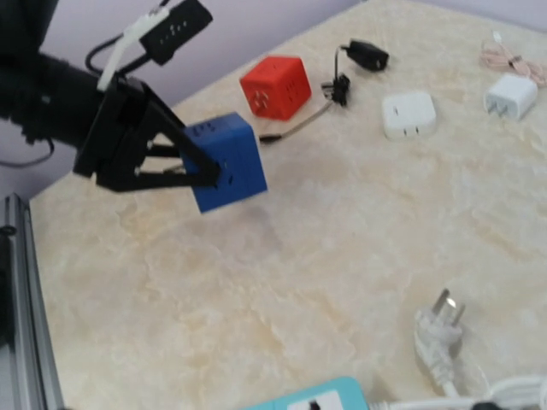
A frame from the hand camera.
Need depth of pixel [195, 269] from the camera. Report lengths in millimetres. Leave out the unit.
409
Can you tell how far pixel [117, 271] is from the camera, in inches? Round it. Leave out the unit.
17
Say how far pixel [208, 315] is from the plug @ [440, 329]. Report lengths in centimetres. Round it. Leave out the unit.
19
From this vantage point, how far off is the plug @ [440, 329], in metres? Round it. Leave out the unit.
0.26
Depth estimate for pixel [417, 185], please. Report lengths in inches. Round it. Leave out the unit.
16
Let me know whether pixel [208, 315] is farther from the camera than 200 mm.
yes
